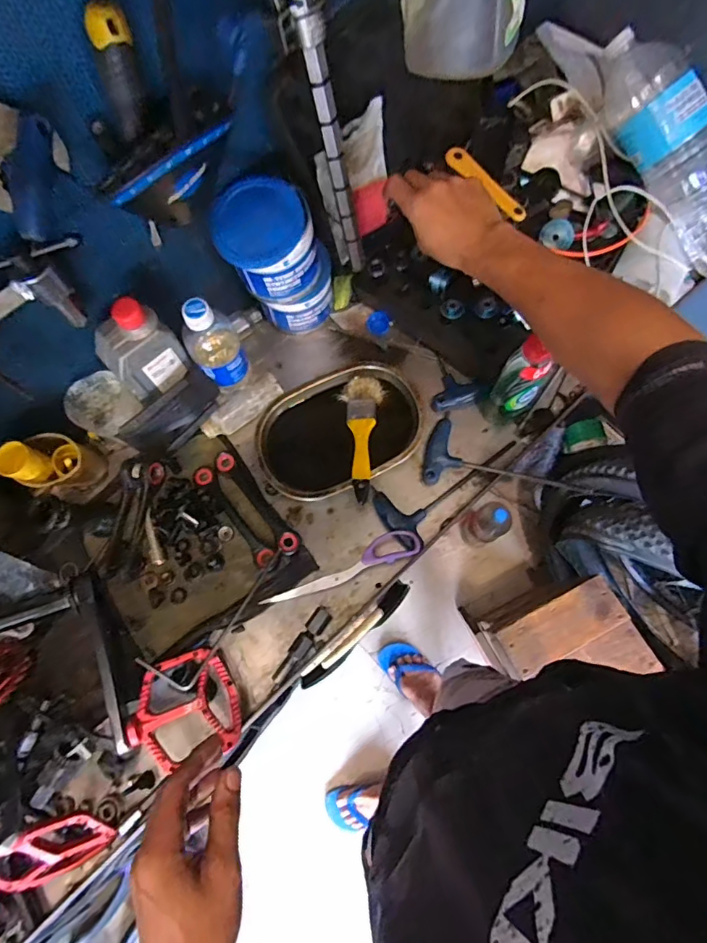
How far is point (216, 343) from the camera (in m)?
0.568
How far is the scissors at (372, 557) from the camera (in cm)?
59.2
